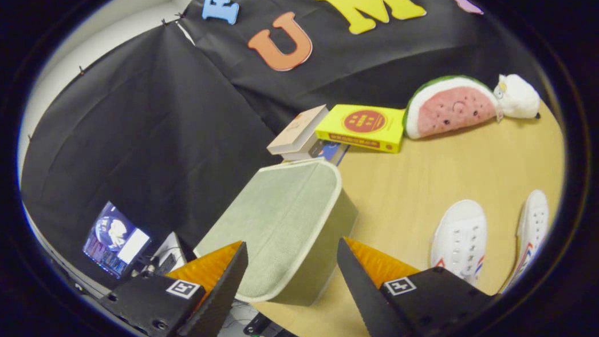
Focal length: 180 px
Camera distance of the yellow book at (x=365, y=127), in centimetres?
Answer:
About 49.9 centimetres
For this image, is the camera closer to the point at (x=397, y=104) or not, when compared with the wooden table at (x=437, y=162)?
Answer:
No
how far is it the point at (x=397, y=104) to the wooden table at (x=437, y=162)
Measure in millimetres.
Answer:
About 418 millimetres
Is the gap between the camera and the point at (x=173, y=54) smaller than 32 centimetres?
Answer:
No
